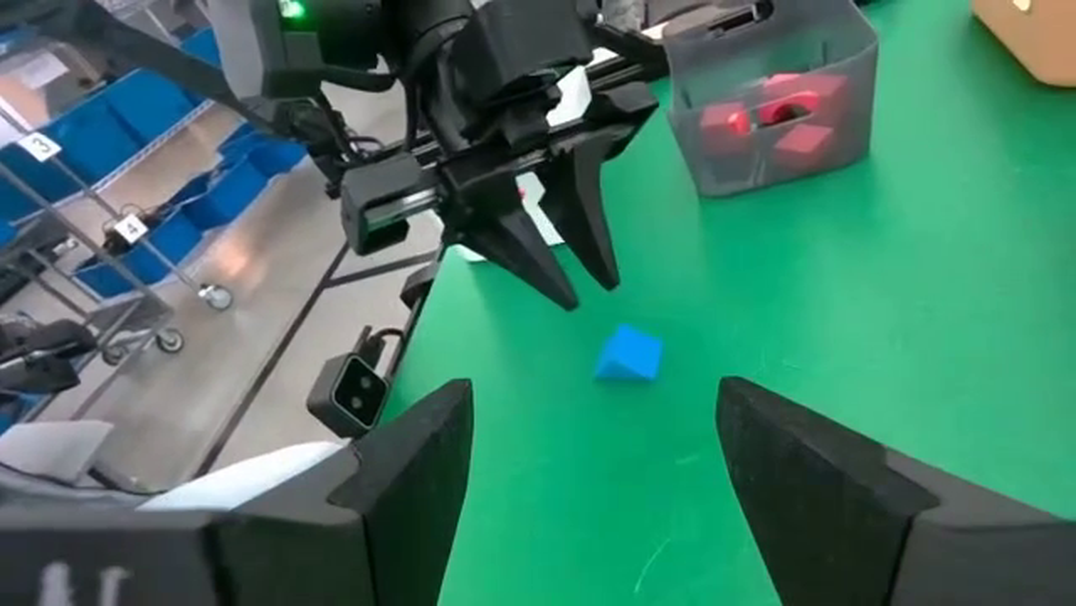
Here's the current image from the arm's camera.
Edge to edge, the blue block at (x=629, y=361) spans 34 mm.
